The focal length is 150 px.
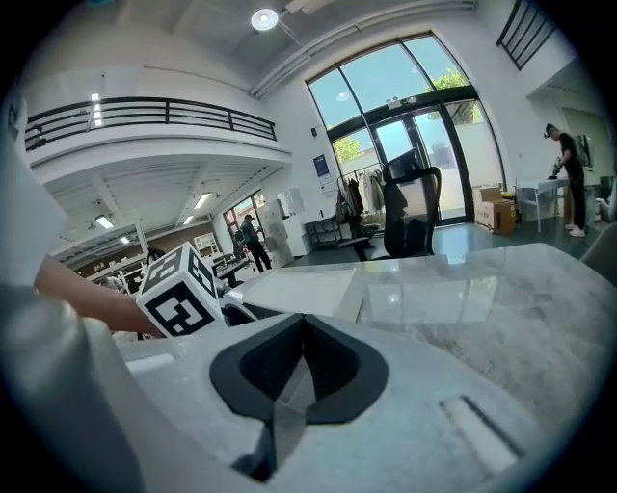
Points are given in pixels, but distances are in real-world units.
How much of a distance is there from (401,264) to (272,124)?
4.448m

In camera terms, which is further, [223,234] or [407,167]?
[223,234]

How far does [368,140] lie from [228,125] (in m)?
2.905

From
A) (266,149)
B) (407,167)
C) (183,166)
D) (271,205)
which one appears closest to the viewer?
(407,167)

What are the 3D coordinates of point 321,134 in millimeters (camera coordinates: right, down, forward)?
(338, -2446, 2810)

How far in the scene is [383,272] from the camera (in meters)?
0.395

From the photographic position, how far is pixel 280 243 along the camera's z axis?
387.8 centimetres

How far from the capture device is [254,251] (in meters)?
3.498

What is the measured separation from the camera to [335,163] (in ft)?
9.635

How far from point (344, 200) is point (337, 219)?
0.411 metres

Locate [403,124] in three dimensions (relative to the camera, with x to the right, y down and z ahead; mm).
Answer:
(1954, -2395, 2119)

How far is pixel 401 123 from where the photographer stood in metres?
2.134

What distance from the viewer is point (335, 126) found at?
8.981ft

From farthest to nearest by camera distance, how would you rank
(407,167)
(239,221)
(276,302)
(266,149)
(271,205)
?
(239,221), (271,205), (266,149), (407,167), (276,302)

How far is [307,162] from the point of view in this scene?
3.179 m

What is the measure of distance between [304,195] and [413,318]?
11.599 feet

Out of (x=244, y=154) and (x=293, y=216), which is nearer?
(x=244, y=154)

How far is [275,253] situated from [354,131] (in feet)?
11.935

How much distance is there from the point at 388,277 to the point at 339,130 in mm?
3563

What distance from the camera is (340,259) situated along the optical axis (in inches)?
100.59

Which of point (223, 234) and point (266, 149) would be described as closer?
point (266, 149)

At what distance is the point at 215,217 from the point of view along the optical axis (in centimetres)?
545.9

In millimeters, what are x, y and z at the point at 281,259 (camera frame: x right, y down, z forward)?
(-711, 455, 4016)
